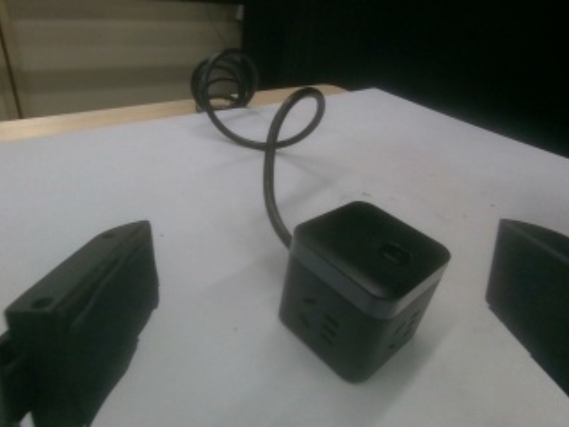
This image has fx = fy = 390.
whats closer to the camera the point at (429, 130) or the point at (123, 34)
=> the point at (429, 130)
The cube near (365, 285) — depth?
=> approximately 15.6 centimetres
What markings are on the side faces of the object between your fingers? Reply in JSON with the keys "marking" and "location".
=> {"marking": "socket slots", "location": "side faces"}
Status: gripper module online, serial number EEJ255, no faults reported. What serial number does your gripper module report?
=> My gripper module reports serial number EEJ255.
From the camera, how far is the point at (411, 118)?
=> approximately 55.2 centimetres
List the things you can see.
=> I see a black cube-shaped power strip, its coiled cord, a white tabletop and two dark gripper fingers.
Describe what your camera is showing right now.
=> A black cube-shaped power strip with a curling black cord sits on a white surface between my two dark gripper fingers.
